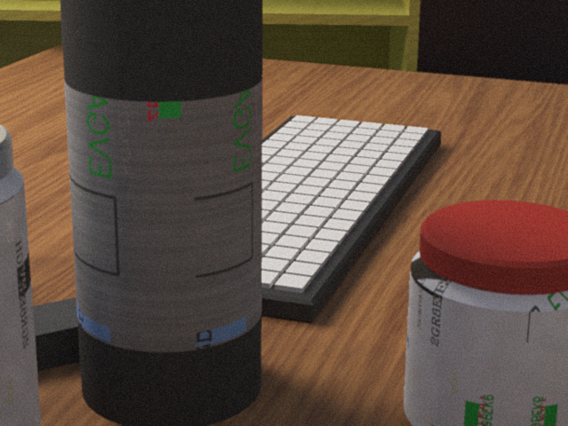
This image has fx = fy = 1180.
Prompt: Which one is less deep in the scene, point (553, 424) or point (267, 101)?
Response: point (553, 424)

Prompt: How far away does point (226, 114) sit from the point where this was shot in inches? Just the number.
Response: 19.8

Prompt: Which of point (271, 290) and point (227, 79) is at the front, depth-wise?
Response: point (227, 79)

